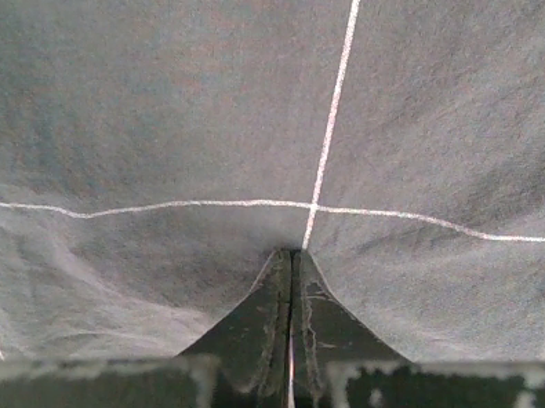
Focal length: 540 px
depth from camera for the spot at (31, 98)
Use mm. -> I'd say 118 mm.
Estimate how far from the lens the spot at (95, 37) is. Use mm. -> Looks like 106 mm.
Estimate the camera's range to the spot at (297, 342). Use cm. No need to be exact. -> 9 cm from the camera.
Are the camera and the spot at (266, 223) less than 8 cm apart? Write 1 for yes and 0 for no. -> 0
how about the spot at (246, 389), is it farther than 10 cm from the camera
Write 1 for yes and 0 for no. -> 0
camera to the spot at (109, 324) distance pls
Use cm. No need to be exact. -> It's roughly 17 cm from the lens.
